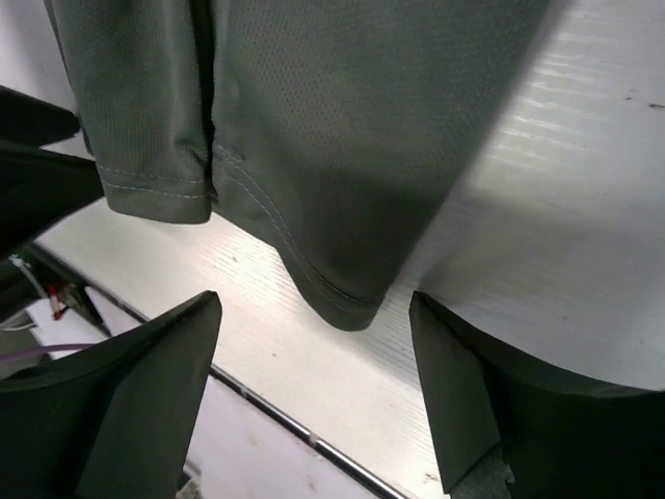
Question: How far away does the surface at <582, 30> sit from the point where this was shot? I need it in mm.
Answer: around 80 mm

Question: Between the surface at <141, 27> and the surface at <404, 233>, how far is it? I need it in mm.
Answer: around 103 mm

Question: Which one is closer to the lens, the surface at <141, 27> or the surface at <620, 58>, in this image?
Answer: the surface at <620, 58>

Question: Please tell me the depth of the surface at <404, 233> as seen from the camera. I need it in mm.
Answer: around 124 mm

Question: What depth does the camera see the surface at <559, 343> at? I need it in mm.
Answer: around 124 mm

